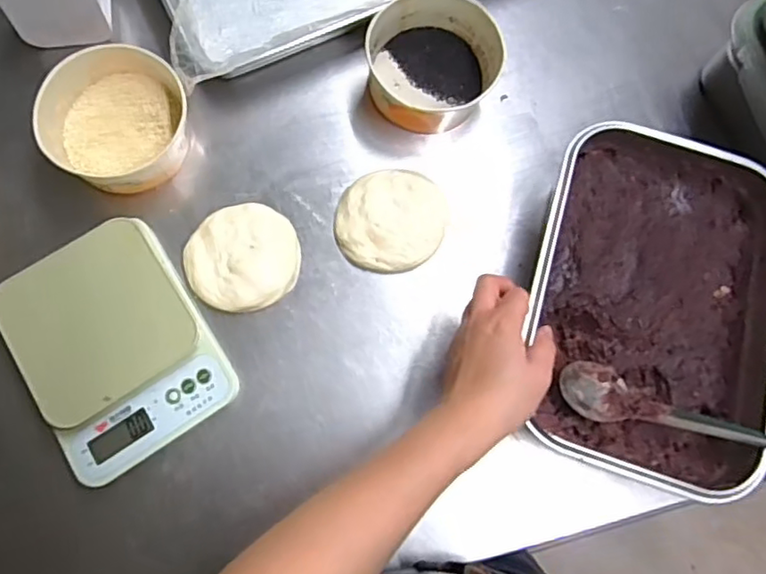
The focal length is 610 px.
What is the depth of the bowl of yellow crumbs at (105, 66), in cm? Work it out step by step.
Edges: (32, 119), (188, 119)
Physical size ≈ 14.7 cm
Size in the image = 188 - 32 = 156 px
Distance = focal length · physical size / size in the image = 610 · 14.7 / 156 = 57.5 cm
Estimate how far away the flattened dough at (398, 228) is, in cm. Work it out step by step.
Edges: (333, 221), (448, 221)
Physical size ≈ 11.0 cm
Size in the image = 448 - 333 = 115 px
Distance = focal length · physical size / size in the image = 610 · 11.0 / 115 = 58.3 cm
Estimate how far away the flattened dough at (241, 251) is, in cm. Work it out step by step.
Edges: (182, 258), (302, 258)
Physical size ≈ 11.2 cm
Size in the image = 302 - 182 = 120 px
Distance = focal length · physical size / size in the image = 610 · 11.2 / 120 = 56.9 cm
